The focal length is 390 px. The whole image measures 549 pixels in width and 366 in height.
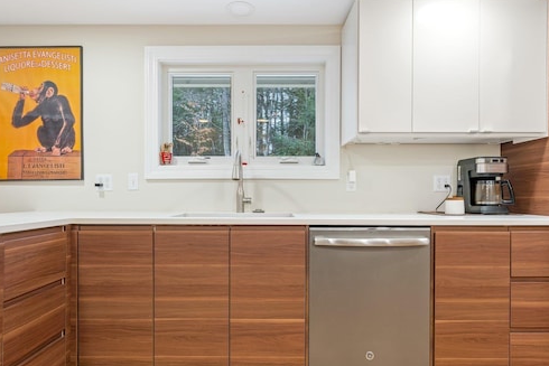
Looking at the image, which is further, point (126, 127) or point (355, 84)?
point (126, 127)

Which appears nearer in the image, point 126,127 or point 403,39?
point 403,39

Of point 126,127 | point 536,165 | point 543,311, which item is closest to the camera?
point 543,311

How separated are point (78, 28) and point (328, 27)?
166cm

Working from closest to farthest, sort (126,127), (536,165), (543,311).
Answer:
1. (543,311)
2. (536,165)
3. (126,127)

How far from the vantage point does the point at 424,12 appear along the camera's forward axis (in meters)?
2.15

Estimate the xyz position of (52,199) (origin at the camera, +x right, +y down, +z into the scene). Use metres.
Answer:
(-1.47, 0.11, 2.65)

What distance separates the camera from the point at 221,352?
194 cm

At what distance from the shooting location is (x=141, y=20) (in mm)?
2598

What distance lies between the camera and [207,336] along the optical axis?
1.95 m

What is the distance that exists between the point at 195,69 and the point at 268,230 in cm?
139

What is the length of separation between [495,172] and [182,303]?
1.86m

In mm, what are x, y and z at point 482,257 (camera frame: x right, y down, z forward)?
(1040, 375, 1878)

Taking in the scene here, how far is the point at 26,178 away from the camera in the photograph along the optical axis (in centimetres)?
265

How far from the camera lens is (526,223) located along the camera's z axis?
186cm

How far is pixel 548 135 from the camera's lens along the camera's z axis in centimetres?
211

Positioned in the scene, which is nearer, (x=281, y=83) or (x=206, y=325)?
(x=206, y=325)

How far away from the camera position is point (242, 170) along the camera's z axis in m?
2.57

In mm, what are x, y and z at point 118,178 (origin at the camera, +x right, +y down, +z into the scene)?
(-1038, -27, 2643)

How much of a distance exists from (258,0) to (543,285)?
7.17ft

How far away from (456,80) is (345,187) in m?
0.92

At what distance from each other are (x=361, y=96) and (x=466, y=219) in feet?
2.83

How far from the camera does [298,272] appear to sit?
1.94 metres
